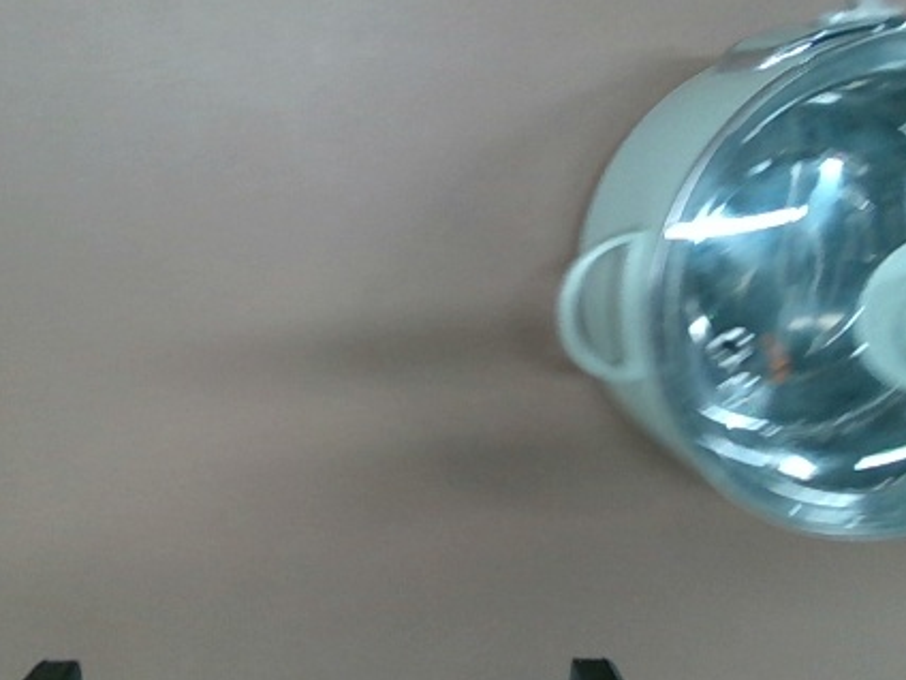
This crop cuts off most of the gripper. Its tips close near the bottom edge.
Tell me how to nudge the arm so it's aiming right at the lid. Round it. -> Adjust 9 in to the right and 3 in up.
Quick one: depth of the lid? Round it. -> The lid sits about 15 in away.
